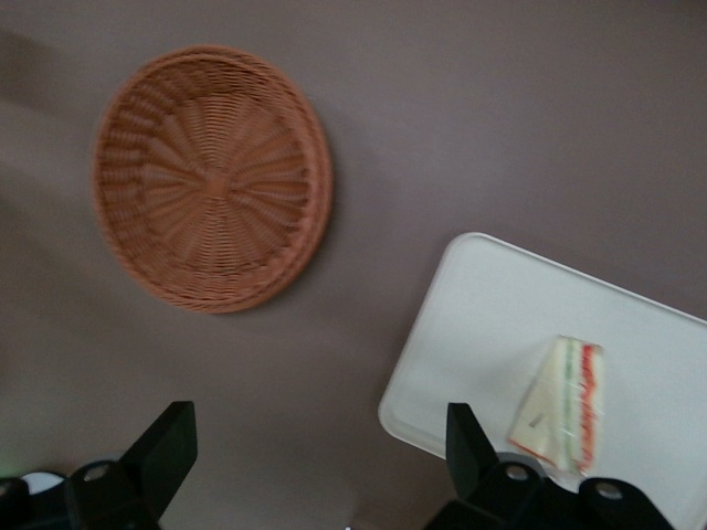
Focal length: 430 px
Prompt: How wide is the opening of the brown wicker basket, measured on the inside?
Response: 10.7 inches

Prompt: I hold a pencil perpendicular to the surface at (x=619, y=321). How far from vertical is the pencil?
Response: 0°

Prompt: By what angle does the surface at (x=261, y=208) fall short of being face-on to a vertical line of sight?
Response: 0°

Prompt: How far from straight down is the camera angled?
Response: 11°

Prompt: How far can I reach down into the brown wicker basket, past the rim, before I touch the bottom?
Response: 1.9 inches

